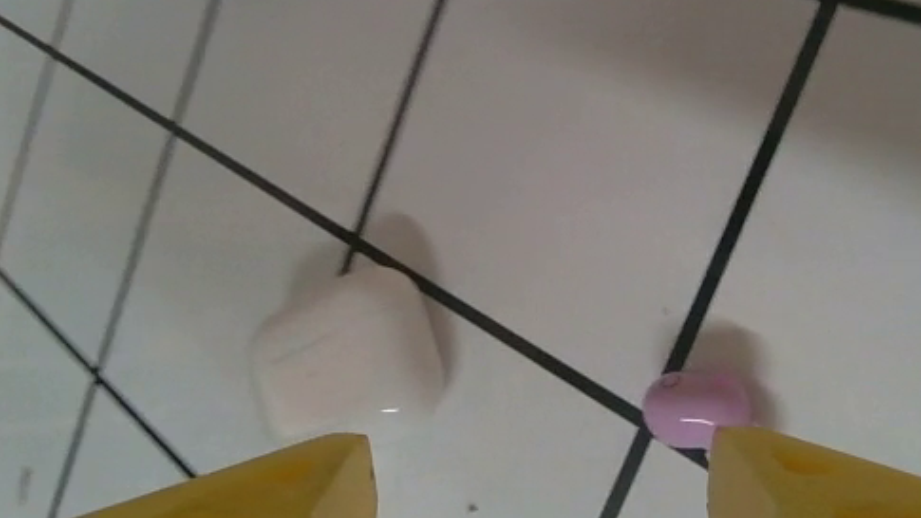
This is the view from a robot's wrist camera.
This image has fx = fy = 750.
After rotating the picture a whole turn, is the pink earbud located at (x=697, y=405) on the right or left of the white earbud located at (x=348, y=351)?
right
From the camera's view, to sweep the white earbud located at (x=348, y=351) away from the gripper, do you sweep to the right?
no
